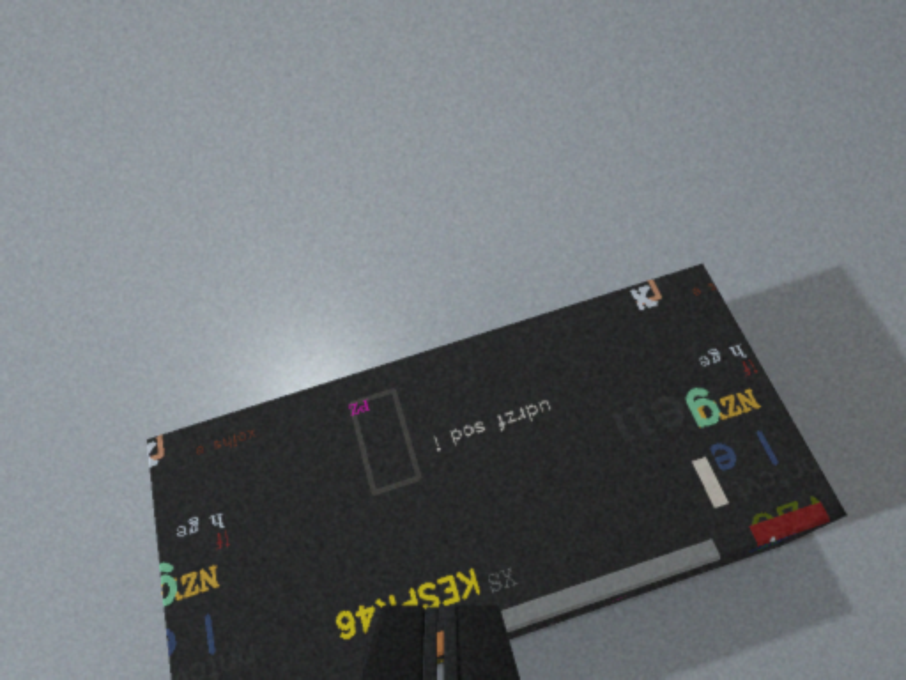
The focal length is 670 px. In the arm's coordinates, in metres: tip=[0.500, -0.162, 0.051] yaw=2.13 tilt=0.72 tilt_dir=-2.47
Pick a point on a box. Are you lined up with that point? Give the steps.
Box: pixel (480, 484)
Spot straight below the gripper: (479, 660)
Offset right in the picture ≈ 0.003 m
Offset up in the picture ≈ 0.038 m
Picture right, in the arm's axes = (cos(yaw), sin(yaw)) = (cos(2.13), sin(2.13)) = (-0.531, 0.848)
Picture up, in the arm's axes = (-sin(yaw), cos(yaw)) = (-0.848, -0.531)
Move = offset right × picture right + offset up × picture up = 0.003 × (-0.531, 0.848) + 0.038 × (-0.848, -0.531) = (-0.034, -0.018) m
Target = tip + move = (0.500, -0.162) + (-0.034, -0.018) = (0.466, -0.180) m
Length of the move = √((-0.034)² + (-0.018)²) = 0.038 m
Lined up (within 0.02 m)? 0.038 ≥ 0.02, so no
